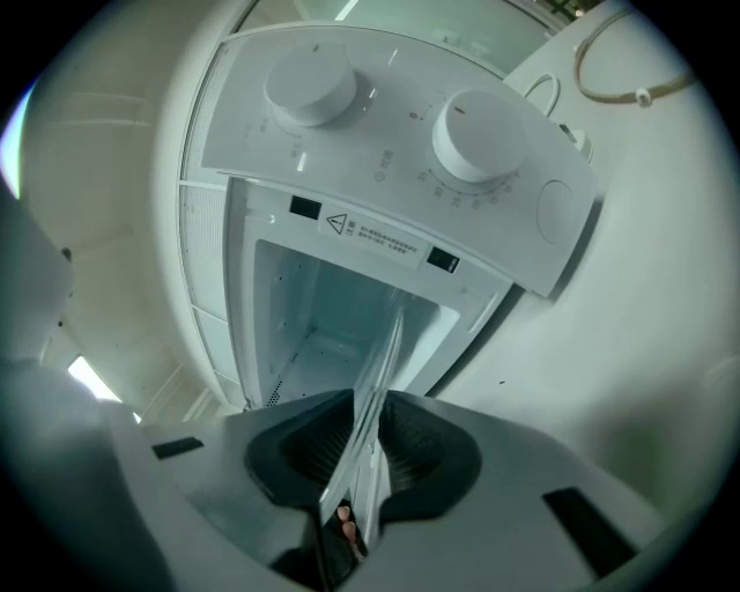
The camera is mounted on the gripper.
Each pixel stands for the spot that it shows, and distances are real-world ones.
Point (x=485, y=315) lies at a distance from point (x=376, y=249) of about 0.110 m.
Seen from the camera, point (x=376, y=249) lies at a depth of 0.122 m.
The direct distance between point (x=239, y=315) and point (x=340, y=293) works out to 0.252 m.
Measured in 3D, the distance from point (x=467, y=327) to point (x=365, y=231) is 0.123 m.
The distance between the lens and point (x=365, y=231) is 0.116 m.
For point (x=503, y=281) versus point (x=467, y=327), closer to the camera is point (x=503, y=281).
